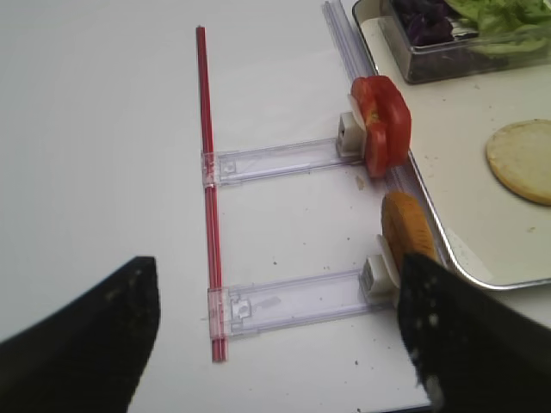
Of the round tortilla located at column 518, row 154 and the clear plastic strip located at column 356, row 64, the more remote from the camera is the clear plastic strip.
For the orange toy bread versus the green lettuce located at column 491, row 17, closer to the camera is the orange toy bread.
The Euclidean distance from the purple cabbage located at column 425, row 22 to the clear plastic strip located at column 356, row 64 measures 81 millimetres.
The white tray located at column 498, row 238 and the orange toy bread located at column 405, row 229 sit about 134 millimetres from each other.
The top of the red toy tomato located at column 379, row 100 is 72 millimetres above the table.
